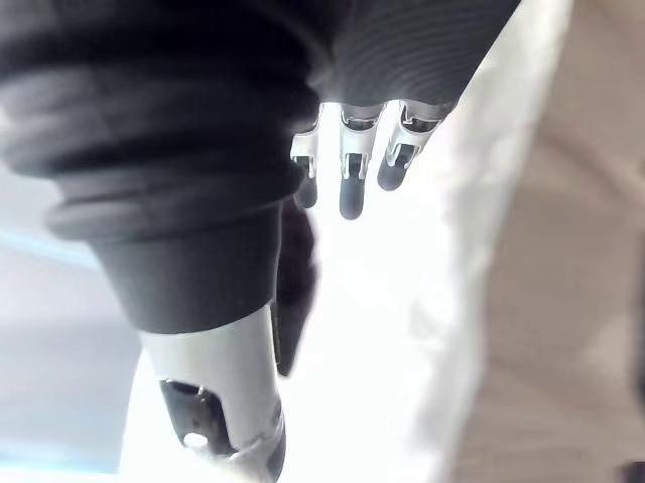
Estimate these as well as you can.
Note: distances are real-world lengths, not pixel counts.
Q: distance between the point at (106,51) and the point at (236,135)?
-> 1.8 centimeters
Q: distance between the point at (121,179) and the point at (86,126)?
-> 0.8 centimeters
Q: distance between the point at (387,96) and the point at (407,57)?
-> 1.5 centimeters
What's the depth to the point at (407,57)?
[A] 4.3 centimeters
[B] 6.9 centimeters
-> [B] 6.9 centimeters
